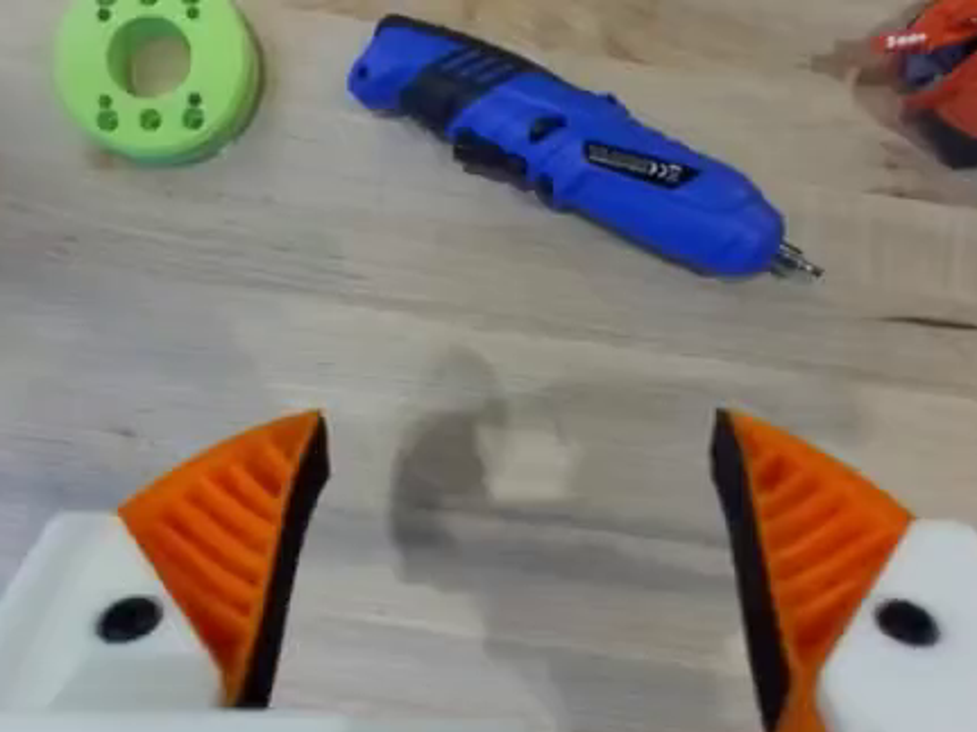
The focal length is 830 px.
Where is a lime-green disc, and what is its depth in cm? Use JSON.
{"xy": [168, 128], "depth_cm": 37.2}
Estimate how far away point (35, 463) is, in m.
0.39
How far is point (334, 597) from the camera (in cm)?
39.0
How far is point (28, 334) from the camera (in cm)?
38.9
